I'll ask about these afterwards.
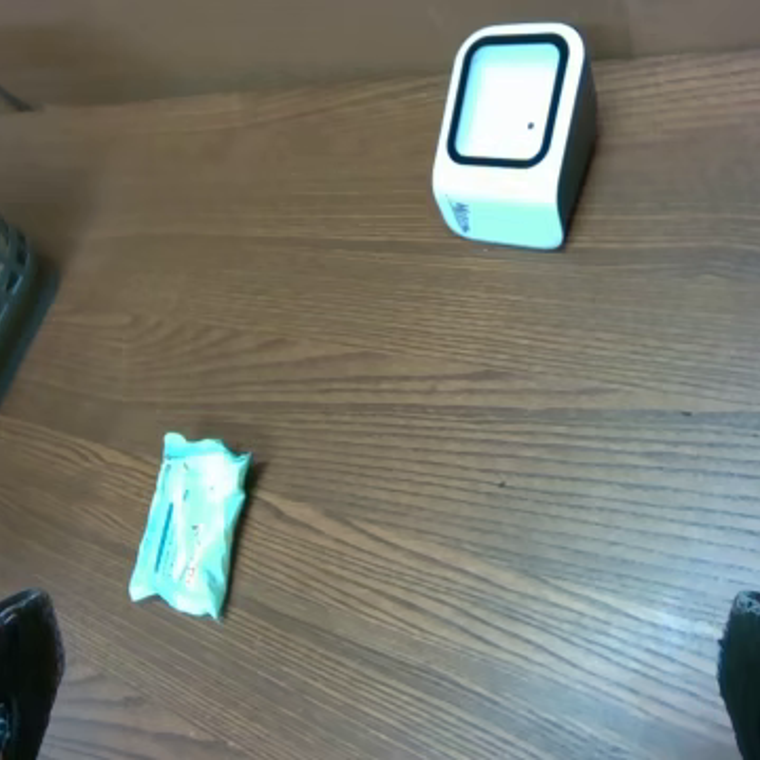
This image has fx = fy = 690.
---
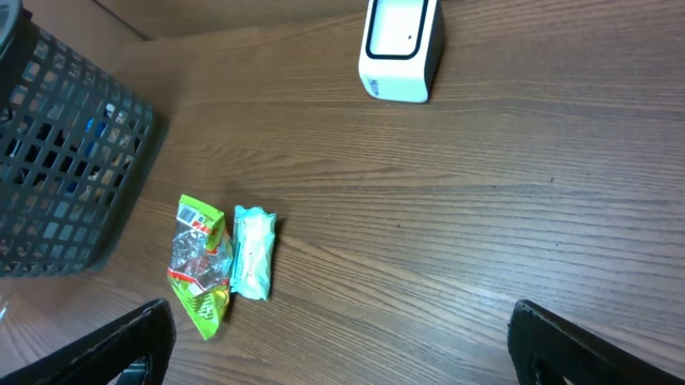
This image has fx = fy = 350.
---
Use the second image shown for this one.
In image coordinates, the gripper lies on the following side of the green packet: right.
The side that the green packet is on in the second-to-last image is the left.
